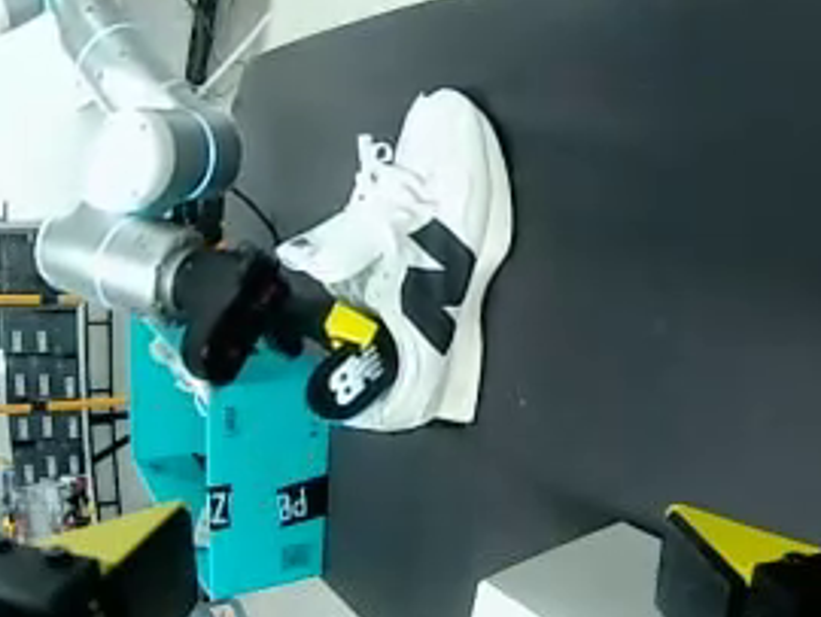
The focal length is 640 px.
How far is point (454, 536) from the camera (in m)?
0.573
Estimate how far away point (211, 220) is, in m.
2.652
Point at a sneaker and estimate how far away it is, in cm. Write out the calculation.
Pixel: (421, 238)
Edge pixels: (308, 276), (510, 248)
Apparent size = √((510 - 308)² + (276 - 248)²) = 204 px
Real size ≈ 16.0 cm
Distance from the camera = focal length × real size / apparent size = 640 × 16.0 / 204 = 50.2 cm
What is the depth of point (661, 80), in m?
0.398
